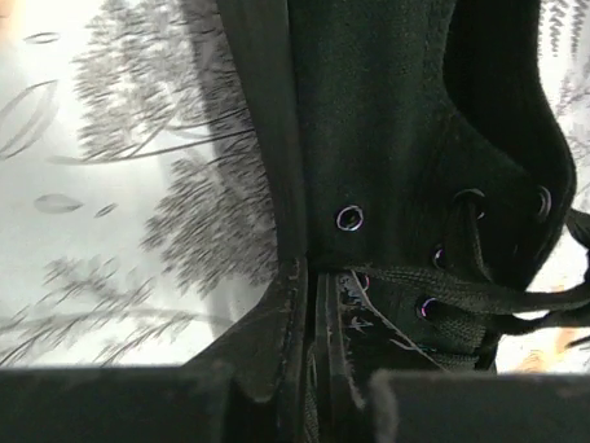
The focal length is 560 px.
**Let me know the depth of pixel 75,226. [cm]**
13.7 cm

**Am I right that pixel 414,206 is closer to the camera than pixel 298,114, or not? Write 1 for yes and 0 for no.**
0

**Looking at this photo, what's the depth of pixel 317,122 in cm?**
14.6 cm

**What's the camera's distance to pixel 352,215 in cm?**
16.2 cm

